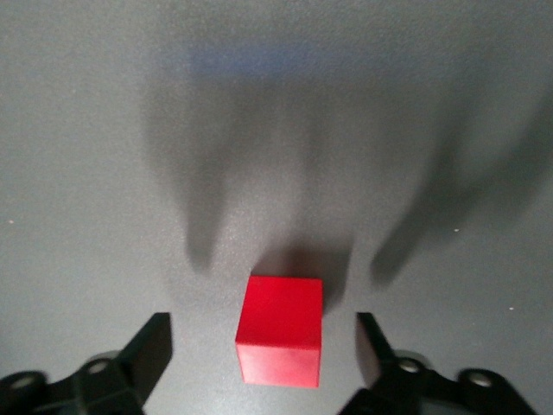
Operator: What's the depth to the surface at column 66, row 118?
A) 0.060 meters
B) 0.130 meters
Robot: B
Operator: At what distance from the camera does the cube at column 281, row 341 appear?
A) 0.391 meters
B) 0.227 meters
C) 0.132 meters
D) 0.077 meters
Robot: C
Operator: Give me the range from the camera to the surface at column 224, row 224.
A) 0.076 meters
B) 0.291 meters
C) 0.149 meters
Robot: C
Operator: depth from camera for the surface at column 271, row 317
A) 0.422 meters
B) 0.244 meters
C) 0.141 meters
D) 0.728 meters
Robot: C
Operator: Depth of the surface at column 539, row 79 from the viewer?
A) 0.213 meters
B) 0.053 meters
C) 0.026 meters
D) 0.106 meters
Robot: D
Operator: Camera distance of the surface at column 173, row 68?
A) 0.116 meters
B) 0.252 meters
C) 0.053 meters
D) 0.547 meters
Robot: A
